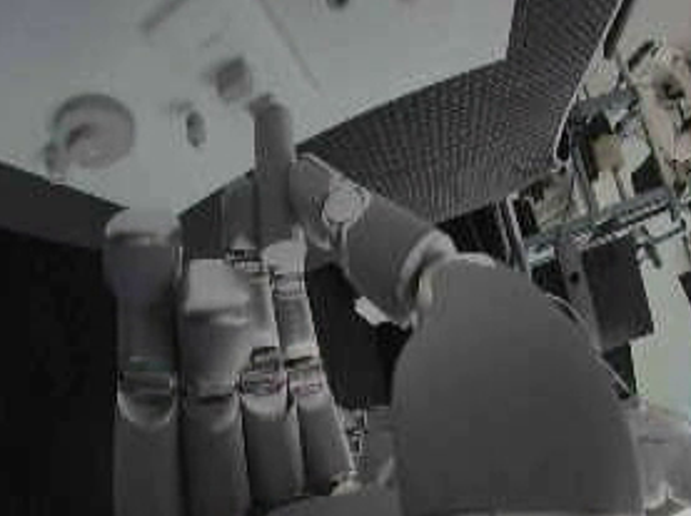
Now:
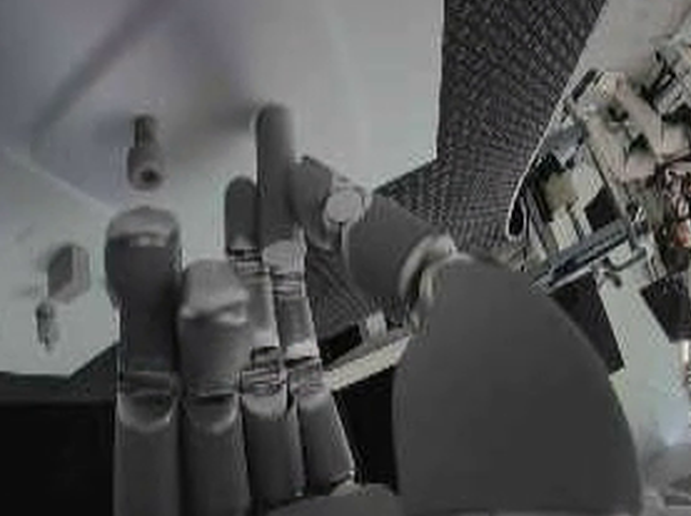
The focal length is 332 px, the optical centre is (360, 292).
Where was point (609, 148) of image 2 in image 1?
[661, 124]
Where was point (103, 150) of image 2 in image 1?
out of view
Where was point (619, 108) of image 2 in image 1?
[675, 85]
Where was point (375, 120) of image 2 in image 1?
[467, 13]
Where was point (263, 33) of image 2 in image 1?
out of view
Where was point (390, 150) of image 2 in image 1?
[473, 42]
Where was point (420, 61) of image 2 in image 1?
out of view
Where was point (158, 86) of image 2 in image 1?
out of view
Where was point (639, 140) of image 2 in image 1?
out of view
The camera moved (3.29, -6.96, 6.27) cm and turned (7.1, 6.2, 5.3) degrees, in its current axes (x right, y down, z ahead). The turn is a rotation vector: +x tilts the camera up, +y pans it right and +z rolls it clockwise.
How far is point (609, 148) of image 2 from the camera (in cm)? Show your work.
In image 1: (661, 124)
Lens distortion: too large to triangulate
Depth ≈ 181.8 cm
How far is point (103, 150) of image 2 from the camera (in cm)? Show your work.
In image 1: out of view, so can't triangulate
Depth ≈ 10.0 cm
